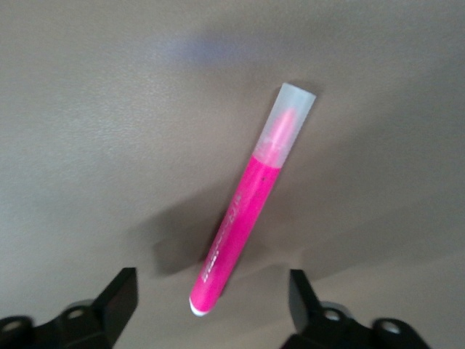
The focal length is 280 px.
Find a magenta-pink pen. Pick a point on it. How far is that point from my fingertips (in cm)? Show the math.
Where the fingertips would meet: pixel (215, 278), depth: about 16.4 cm
Magenta-pink pen: pixel (293, 105), depth: about 12.7 cm
Ahead = object depth - fingertip depth = 12.7 - 16.4 = -3.7 cm
Right of the fingertips: about 3.7 cm
Down from the fingertips: about -9.2 cm
Distance = sqrt(ahead^2 + right^2 + down^2) = sqrt((-3.7)^2 + 3.7^2 + (-9.2)^2) = 10.6 cm
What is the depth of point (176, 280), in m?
0.169
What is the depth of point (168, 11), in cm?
12.3
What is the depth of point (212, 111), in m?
0.136
